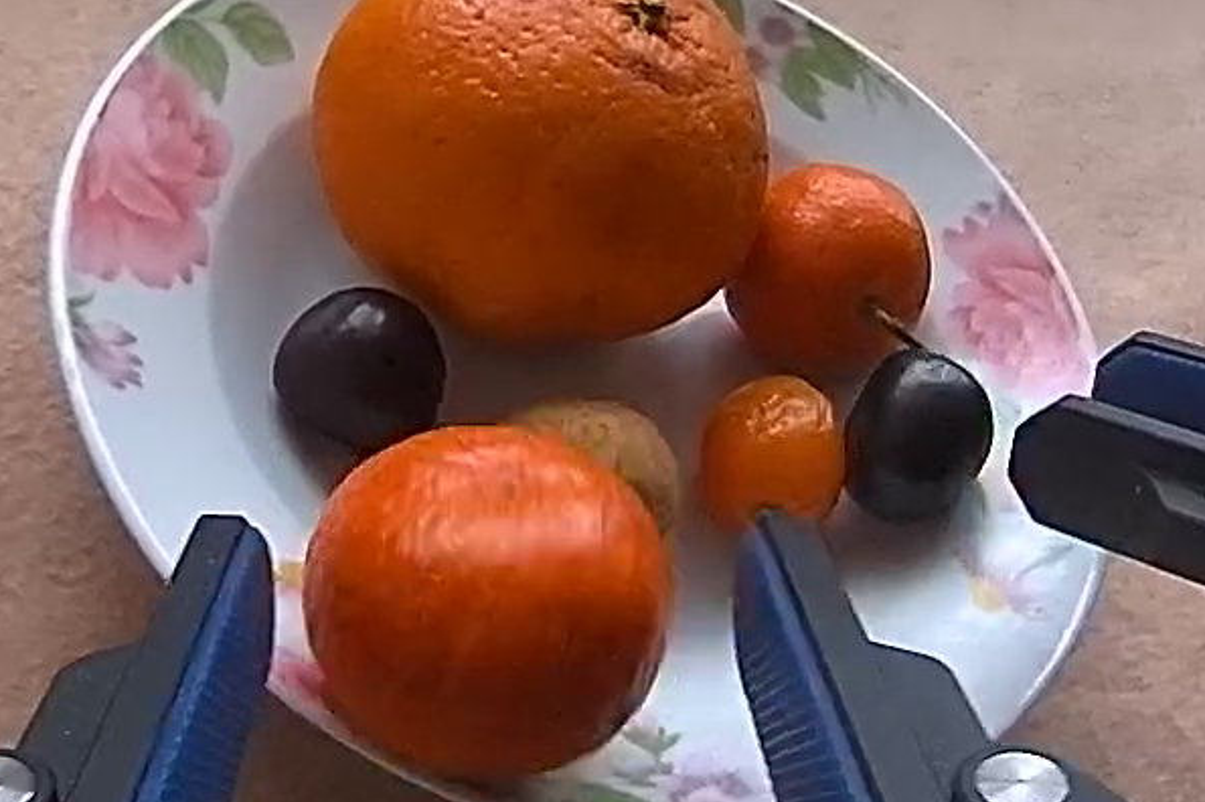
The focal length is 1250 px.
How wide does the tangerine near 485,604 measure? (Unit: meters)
0.038 meters
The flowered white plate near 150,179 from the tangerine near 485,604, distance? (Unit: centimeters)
10.1 centimeters
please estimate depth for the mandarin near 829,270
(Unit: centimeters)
20.0 centimeters
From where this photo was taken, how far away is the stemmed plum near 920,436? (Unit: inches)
7.2 inches
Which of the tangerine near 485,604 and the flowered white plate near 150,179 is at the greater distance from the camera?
the flowered white plate
